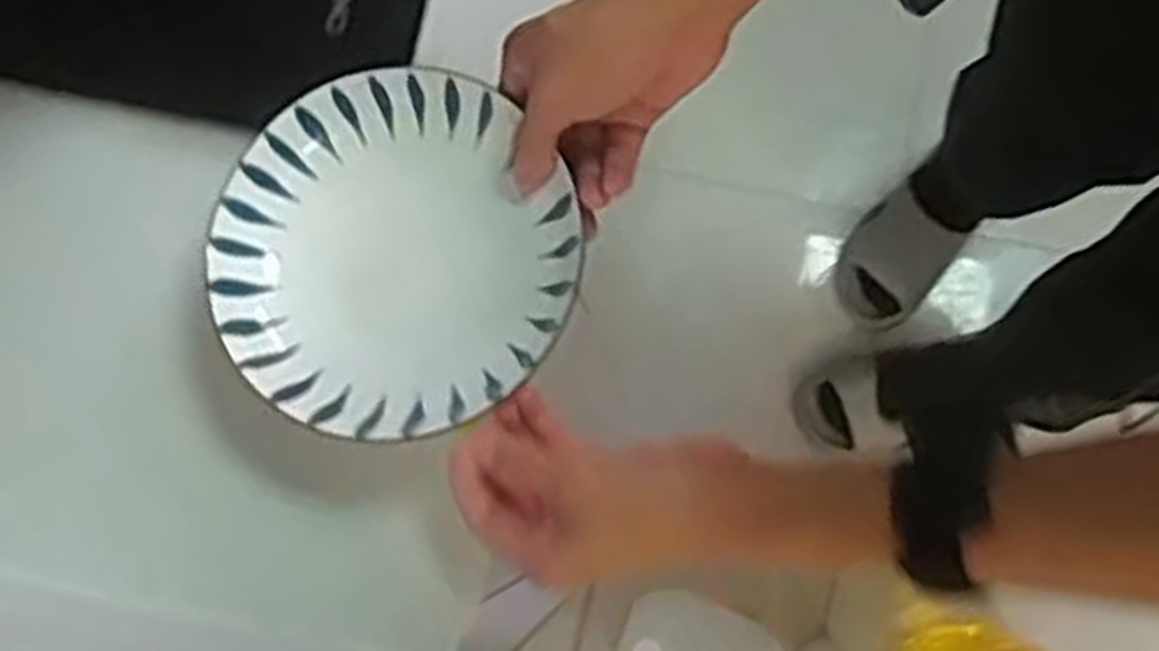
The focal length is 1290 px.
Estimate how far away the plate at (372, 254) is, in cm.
60.6
